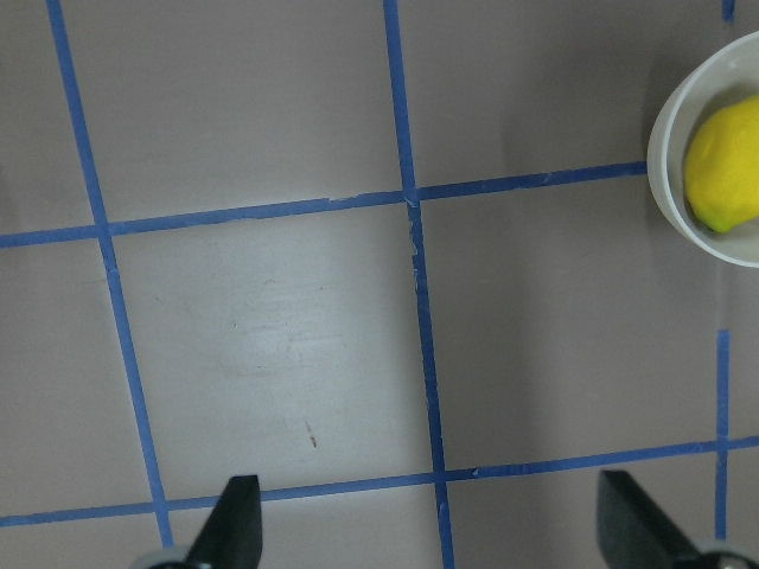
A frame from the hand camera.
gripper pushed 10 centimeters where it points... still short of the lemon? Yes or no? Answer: Yes.
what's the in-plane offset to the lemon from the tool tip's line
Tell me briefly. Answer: 21.4 centimeters right and 12.2 centimeters up.
